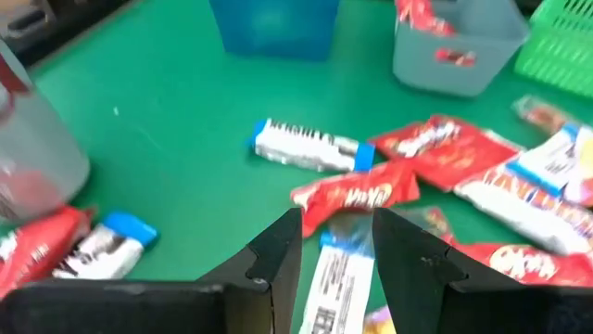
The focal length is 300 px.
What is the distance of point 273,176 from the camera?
212 mm

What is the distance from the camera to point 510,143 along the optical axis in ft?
0.802

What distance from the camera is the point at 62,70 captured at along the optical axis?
0.937 feet

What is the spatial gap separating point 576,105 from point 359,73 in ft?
0.679

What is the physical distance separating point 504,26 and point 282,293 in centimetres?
33.2

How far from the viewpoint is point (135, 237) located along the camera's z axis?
17.0 cm

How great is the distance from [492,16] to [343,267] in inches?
12.27

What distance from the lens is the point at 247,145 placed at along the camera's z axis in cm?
23.1

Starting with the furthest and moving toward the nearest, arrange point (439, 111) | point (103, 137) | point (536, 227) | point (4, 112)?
point (439, 111) > point (103, 137) > point (536, 227) > point (4, 112)

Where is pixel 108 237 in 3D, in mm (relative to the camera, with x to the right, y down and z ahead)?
(-107, 37, 167)

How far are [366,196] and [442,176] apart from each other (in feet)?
0.194

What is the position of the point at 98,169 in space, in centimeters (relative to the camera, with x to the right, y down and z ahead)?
(-14.1, -0.1, 20.9)

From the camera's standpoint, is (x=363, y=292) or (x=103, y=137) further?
(x=103, y=137)

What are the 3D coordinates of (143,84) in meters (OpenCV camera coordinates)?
(-0.144, -0.079, 0.276)

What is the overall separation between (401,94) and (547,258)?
0.576ft

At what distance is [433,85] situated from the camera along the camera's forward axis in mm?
275

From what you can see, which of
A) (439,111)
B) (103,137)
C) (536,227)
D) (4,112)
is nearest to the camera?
(4,112)

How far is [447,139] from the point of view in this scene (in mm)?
228

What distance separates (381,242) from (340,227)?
9.1 cm

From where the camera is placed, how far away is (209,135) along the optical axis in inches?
9.27

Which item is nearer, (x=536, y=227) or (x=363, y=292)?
(x=363, y=292)

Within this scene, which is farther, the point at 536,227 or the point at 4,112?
the point at 536,227

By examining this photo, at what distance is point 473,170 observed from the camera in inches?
8.03
